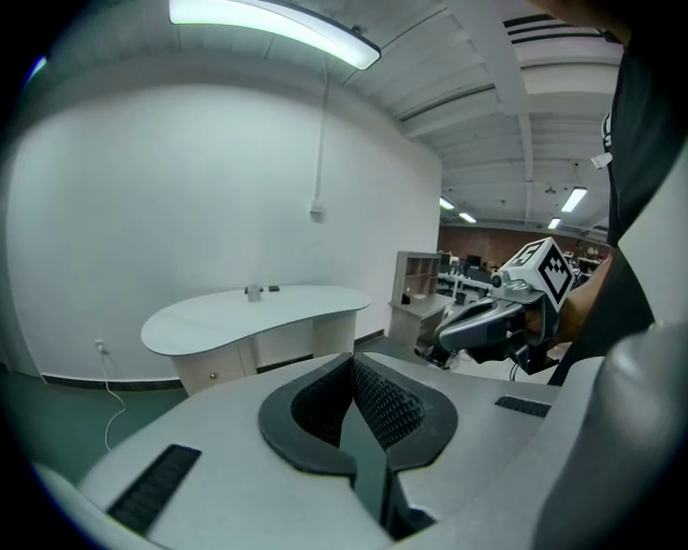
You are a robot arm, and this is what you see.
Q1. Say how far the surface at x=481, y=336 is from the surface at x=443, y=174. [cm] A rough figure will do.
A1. Roughly 360 centimetres.

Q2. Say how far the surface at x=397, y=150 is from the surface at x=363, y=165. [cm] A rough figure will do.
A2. Roughly 57 centimetres.

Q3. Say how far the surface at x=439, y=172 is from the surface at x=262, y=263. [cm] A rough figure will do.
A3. Roughly 265 centimetres.

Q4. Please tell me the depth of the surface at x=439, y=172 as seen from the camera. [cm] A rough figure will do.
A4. Roughly 202 centimetres.

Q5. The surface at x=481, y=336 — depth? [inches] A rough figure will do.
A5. Roughly 6 inches.

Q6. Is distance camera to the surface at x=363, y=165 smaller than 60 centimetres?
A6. No.

